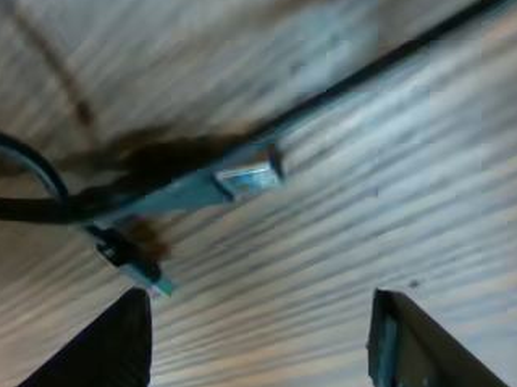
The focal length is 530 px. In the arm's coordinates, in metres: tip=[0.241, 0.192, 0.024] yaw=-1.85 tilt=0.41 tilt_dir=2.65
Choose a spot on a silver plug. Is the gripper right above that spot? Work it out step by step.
Silver plug: pixel (244, 178)
Where the gripper would land: (283, 168)
Error right in the picture ≈ -0.008 m
Error up in the picture ≈ -0.003 m
Picture right, in the arm's axes = (cos(yaw), sin(yaw)) = (cos(-1.85), sin(-1.85)) = (-0.276, -0.961)
Picture up, in the arm's axes = (-sin(yaw), cos(yaw)) = (0.961, -0.276)
Move = error right * picture right + error up * picture up = -0.008 * (-0.276, -0.961) + (-0.003) * (0.961, -0.276) = (-0.001, 0.009) m
New position = tip + move = (0.241, 0.192) + (-0.001, 0.009) = (0.240, 0.201) m
Distance to move = sqrt((-0.001)^2 + 0.009^2) = 0.009 m
Lined up (within 0.02 m)? 0.009 < 0.02, so yes
